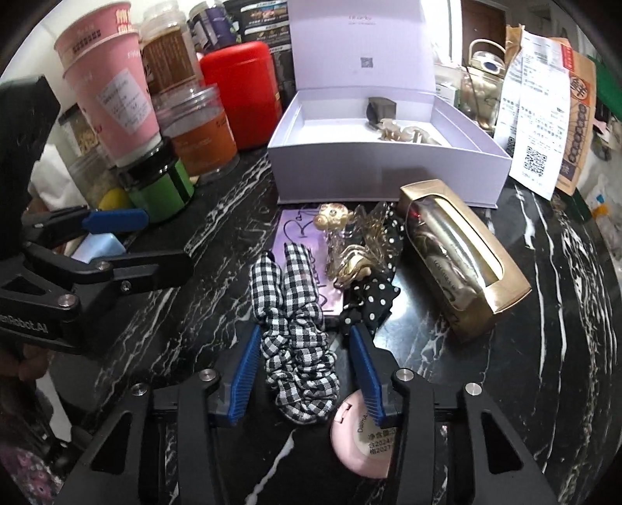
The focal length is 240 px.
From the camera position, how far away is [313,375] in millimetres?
99

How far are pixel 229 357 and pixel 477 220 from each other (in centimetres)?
15.2

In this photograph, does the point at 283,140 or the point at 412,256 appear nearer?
the point at 412,256

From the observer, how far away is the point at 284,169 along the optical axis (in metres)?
0.185

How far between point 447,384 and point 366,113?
1.216ft

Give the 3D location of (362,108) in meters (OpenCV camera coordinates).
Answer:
(0.087, -0.245, 0.309)

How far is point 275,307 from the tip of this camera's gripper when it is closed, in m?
0.028

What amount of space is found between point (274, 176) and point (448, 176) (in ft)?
0.493

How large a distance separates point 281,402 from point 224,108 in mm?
296

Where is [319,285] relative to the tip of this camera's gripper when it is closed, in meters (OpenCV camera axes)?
(0.007, -0.025, 0.010)

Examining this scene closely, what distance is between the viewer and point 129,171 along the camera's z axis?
0.173m

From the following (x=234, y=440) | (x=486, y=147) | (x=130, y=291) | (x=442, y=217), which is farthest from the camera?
(x=486, y=147)

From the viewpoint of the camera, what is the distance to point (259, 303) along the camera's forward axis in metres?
0.115

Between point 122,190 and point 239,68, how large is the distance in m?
0.204

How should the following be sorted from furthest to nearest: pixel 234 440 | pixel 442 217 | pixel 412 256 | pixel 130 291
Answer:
pixel 412 256
pixel 442 217
pixel 234 440
pixel 130 291

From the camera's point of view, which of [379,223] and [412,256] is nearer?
[379,223]

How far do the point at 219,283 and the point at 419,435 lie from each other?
6.25 inches

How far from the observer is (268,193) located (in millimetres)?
229

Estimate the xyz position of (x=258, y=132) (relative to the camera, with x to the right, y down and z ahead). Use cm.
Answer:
(-6.4, -17.8, 28.1)

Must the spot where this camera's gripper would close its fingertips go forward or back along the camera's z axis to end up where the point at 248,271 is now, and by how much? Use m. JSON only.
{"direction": "forward", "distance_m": 0.044}

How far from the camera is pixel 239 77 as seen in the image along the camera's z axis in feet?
0.702

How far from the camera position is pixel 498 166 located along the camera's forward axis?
0.481 feet

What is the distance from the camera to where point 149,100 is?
0.153m

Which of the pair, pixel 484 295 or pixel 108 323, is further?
pixel 108 323

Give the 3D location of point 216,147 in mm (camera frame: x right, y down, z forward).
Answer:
(-102, -134, 235)

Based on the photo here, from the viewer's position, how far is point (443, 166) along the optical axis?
16.2 cm

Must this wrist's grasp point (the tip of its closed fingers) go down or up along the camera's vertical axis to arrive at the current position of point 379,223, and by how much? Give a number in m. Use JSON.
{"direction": "up", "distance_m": 0.061}
